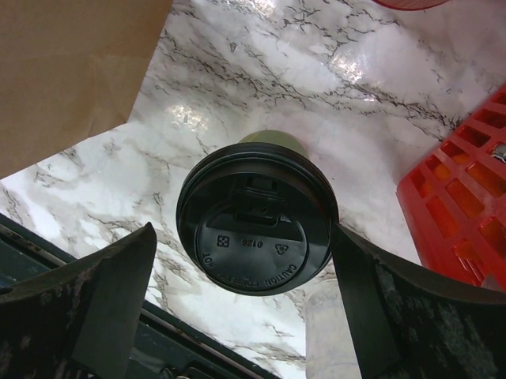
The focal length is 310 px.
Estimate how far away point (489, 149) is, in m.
0.177
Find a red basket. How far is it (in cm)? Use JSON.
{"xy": [458, 198], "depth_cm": 17.2}
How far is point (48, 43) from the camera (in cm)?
14.4
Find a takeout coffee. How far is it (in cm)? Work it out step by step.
Position in the image: (258, 228)
Edges: (186, 254), (328, 183)
Size in pixels = sqrt((328 - 186)^2 + (254 - 183)^2) = 159 px
Real size ≈ 8.4 cm
Distance = focal length * real size / size in pixels = 310 * 8.4 / 159 = 16.4 cm
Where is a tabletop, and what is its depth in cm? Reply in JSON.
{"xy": [236, 95], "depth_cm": 24.9}
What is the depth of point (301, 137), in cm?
25.6
